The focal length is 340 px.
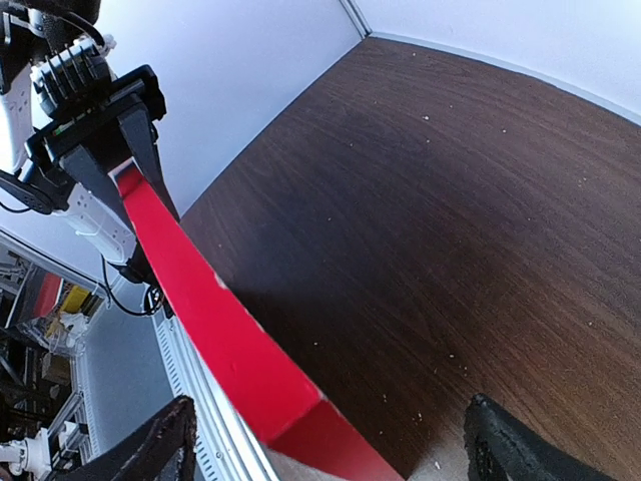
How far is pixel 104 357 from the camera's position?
70.4 cm

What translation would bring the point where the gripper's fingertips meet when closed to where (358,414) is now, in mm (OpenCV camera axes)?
(37, 155, 275)

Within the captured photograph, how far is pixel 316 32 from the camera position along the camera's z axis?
0.756m

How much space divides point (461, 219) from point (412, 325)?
0.490 ft

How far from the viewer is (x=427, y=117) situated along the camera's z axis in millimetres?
530

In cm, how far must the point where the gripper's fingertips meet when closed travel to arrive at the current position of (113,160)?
21.3

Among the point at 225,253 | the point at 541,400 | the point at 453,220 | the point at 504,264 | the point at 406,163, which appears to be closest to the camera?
the point at 541,400

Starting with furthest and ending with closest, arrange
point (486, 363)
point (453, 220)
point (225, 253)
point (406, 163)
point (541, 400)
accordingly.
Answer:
1. point (225, 253)
2. point (406, 163)
3. point (453, 220)
4. point (486, 363)
5. point (541, 400)

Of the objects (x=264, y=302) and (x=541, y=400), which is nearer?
(x=541, y=400)

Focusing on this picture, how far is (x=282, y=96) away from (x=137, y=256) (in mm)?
514

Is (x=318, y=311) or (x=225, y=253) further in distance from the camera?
(x=225, y=253)

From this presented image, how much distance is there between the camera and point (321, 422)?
0.071 metres

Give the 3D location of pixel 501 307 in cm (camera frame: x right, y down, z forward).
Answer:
(19.8, 7.7, 34.2)

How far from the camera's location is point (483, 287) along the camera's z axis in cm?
36.4

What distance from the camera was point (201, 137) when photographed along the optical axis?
0.746 meters

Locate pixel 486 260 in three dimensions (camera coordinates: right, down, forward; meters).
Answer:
(0.193, 0.026, 0.376)

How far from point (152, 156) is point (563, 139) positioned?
0.492m

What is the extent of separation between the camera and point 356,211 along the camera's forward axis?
51.2cm

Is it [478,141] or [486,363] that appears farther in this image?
[478,141]

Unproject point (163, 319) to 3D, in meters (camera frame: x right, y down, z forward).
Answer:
(-0.333, 0.166, 0.633)

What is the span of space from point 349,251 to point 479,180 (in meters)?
0.209

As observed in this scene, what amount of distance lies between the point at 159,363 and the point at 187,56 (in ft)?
2.120

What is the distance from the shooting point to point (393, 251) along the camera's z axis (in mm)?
449

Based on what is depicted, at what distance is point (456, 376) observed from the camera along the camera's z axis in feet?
1.091

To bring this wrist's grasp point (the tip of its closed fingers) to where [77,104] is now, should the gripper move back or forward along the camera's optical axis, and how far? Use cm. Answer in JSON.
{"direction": "forward", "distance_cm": 6.0}

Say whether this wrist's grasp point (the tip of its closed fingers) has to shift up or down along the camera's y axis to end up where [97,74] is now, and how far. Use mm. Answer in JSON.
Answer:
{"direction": "up", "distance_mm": 128}

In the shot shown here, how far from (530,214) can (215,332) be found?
0.404m
